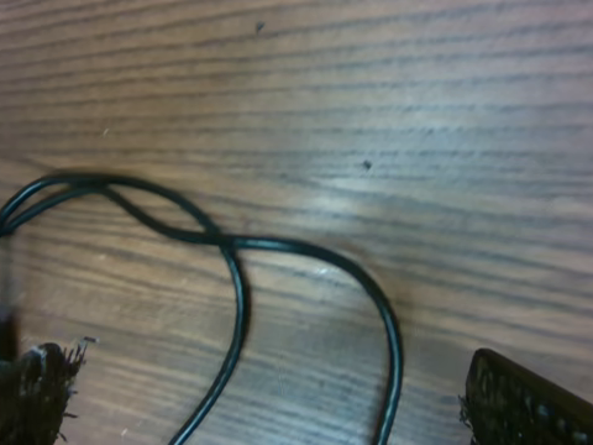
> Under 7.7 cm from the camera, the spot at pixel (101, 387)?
no
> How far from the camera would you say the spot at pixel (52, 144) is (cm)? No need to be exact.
The spot at pixel (52, 144) sits 18 cm from the camera.
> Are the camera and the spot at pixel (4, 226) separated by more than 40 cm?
no
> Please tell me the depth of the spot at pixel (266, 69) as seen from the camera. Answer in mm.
From the viewpoint of this photo, the spot at pixel (266, 69) is 161 mm away.
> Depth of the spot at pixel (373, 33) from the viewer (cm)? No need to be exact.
The spot at pixel (373, 33) appears at a camera distance of 15 cm.
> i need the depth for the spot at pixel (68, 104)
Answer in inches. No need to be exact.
The spot at pixel (68, 104) sits 7 in from the camera.
